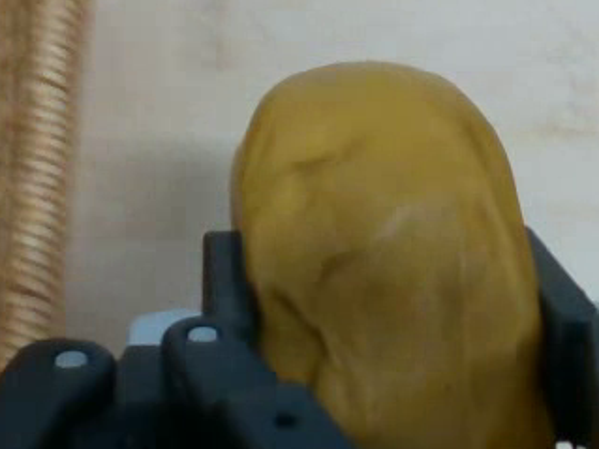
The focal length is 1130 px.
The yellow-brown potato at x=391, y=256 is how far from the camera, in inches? 6.6 inches.
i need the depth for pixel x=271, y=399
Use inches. 4.9 inches.
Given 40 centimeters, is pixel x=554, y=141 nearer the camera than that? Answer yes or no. Yes.
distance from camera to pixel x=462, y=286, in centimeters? 16.8 centimeters.
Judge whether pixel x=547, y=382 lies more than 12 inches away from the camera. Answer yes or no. No.
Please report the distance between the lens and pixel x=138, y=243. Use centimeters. 29.9 centimeters.
